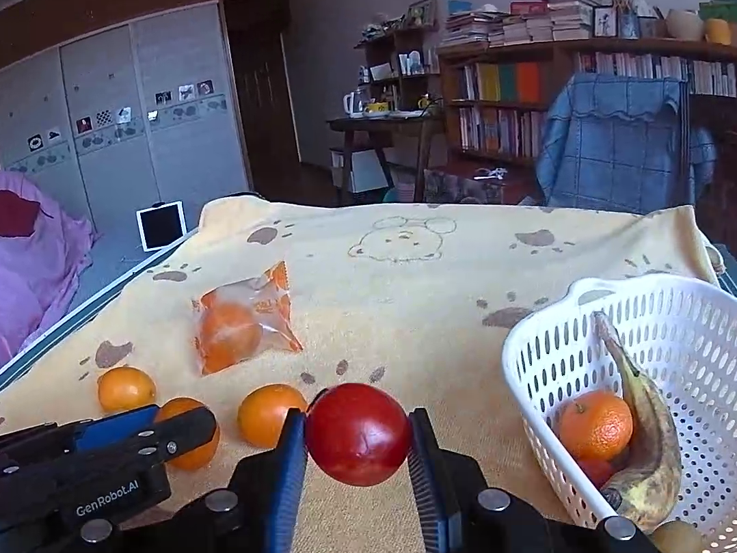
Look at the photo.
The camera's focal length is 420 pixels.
### Please say whether the red tomato at (356, 428) is too wide for gripper fingers that open to 1 cm. (yes/no)
Yes

### Measured against the red tomato at (356, 428), does the bagged orange at (242, 320) sit left or right in the frame?
Left

### Relative to where the red tomato at (356, 428) is, is the bagged orange at (242, 320) closer to the lens or farther from it?
Farther

### To get to the banana, must the bagged orange at (242, 320) move right or left in the picture?
Right

### In image coordinates, must the bagged orange at (242, 320) move up or down to reach the banana?
Down

### Tell me: is the banana closer to or farther from the camera than the bagged orange at (242, 320)?
Closer

